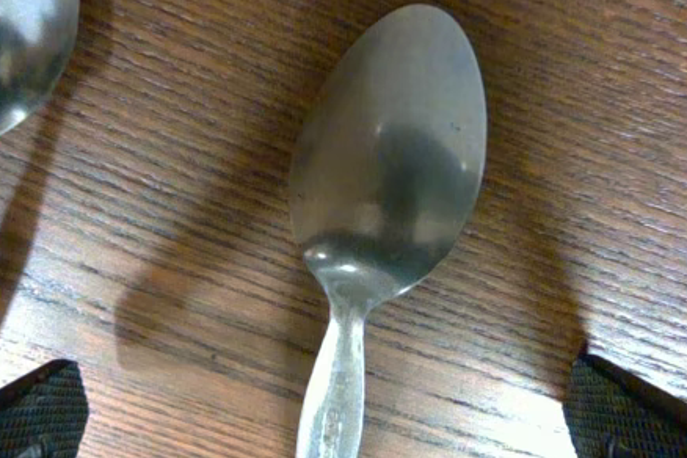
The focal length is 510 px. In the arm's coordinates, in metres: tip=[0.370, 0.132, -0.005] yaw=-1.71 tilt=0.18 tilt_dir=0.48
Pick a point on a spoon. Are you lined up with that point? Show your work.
Spoon: pixel (388, 157)
Spot straight below the gripper: (324, 385)
Offset right in the image: about 0.009 m
Offset up in the image: about 0.046 m
Image right, in the arm's axes = (cos(yaw), sin(yaw)) = (cos(-1.71), sin(-1.71)) = (-0.139, -0.990)
Image up, in the arm's axes = (-sin(yaw), cos(yaw)) = (0.990, -0.139)
Move = offset right * image right + offset up * image up = 0.009 * (-0.139, -0.990) + 0.046 * (0.990, -0.139) = (0.044, -0.015) m
New position = tip + move = (0.370, 0.132) + (0.044, -0.015) = (0.414, 0.117) m
Distance to move = sqrt(0.044^2 + (-0.015)^2) = 0.046 m
Lined up (within 0.02 m)? 0.046 >= 0.02, so no
